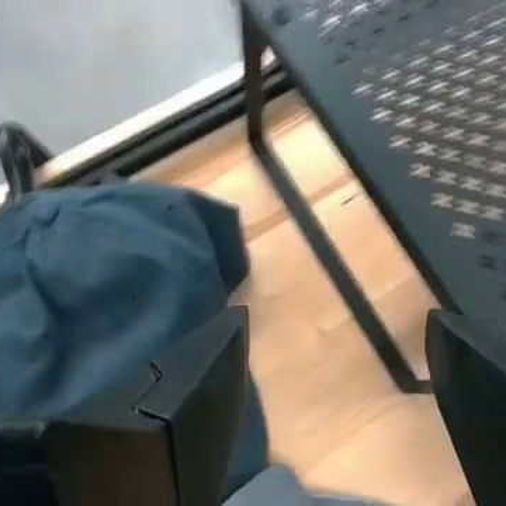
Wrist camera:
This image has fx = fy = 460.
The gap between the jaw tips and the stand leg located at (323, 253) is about 25.1 centimeters.
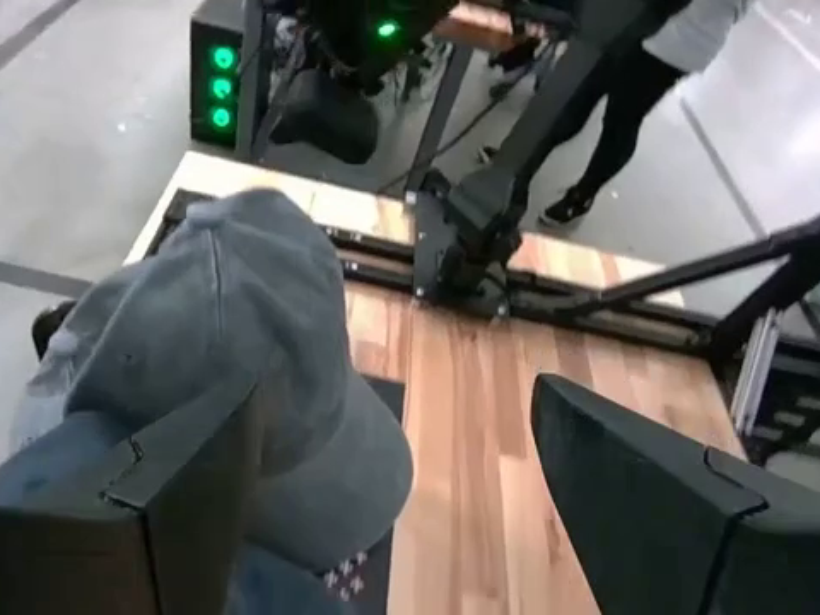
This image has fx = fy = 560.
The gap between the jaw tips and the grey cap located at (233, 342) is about 12.9 centimeters.
